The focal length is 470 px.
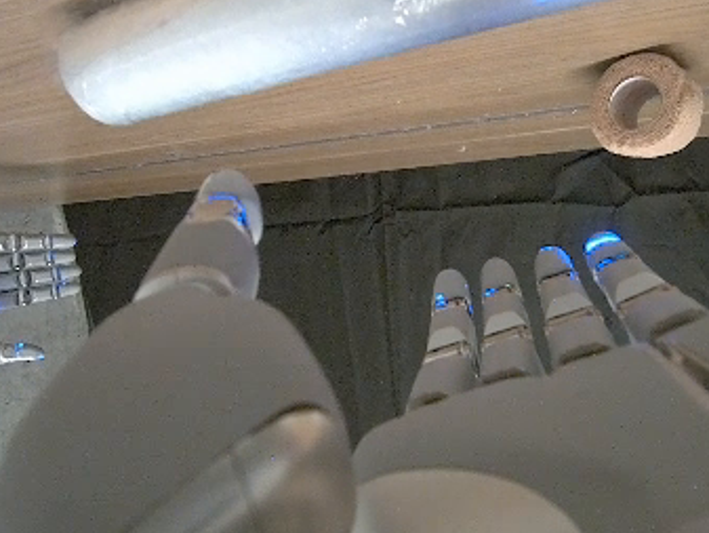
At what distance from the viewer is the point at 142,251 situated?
42.89 inches

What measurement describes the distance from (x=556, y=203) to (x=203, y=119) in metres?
0.590

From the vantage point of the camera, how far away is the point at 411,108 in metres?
0.412

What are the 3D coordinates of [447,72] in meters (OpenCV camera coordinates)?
(0.066, -0.125, 0.323)

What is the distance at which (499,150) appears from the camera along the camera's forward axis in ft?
2.082

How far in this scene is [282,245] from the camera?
3.138ft

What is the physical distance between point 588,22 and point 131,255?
1.069 m

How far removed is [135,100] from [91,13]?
5.6cm

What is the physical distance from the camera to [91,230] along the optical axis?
112.6cm

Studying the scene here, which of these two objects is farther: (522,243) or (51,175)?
(522,243)

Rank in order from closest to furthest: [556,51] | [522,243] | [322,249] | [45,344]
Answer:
[556,51] < [522,243] < [322,249] < [45,344]

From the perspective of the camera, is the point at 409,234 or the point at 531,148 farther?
the point at 409,234

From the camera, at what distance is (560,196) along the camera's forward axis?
762 millimetres

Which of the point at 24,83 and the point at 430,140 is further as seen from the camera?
the point at 430,140

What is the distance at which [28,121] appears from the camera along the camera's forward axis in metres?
0.398

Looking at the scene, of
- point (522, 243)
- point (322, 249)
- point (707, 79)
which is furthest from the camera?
point (322, 249)

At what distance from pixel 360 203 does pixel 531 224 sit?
1.017 ft

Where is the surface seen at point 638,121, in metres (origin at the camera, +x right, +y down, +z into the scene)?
(0.202, -0.095, 0.319)

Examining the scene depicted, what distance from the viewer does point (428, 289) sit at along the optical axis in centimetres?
87.1

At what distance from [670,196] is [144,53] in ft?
2.570

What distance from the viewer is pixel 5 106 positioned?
14.05 inches

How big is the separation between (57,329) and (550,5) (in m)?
1.273

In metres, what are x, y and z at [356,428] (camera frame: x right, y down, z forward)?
(0.008, 0.309, 0.976)
